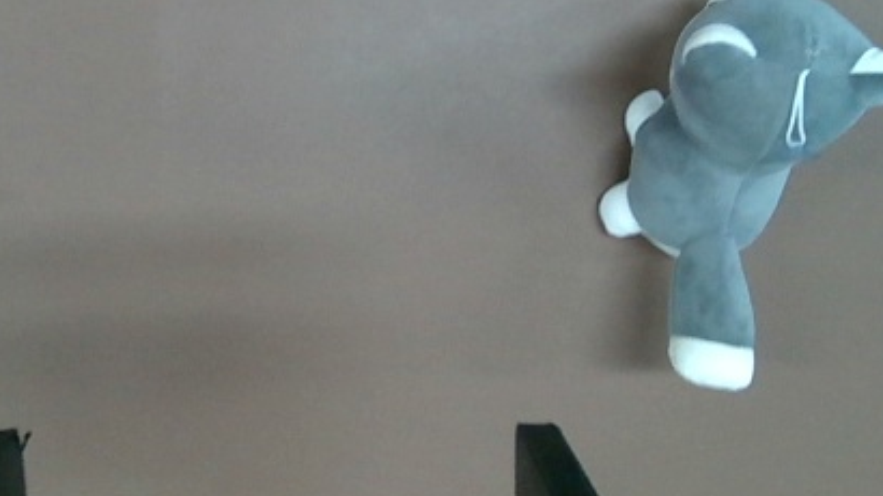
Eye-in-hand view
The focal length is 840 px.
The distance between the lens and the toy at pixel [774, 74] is 0.493m.
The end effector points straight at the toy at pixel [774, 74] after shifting 0.281m right and 0.058m up.
